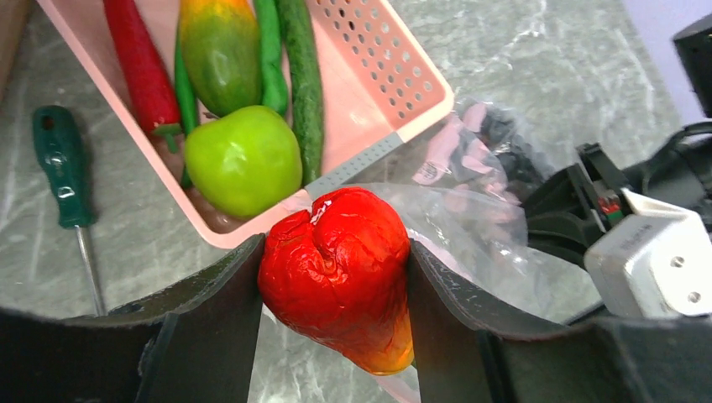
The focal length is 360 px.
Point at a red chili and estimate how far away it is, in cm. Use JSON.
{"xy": [152, 92], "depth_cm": 26.9}
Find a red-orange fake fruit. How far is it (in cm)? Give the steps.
Pixel: (332, 268)
Edge pixels: (259, 284), (405, 280)
Span in pixels = sqrt((405 - 259)^2 + (284 - 280)^2) = 146 px
Actual span ≈ 5.0 cm
Distance = focal length * actual span / span in pixels = 360 * 5.0 / 146 = 12.3 cm
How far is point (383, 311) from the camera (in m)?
0.124
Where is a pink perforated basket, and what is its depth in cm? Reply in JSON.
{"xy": [386, 88], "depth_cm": 33.0}
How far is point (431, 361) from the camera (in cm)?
9.6
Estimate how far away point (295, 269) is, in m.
0.115
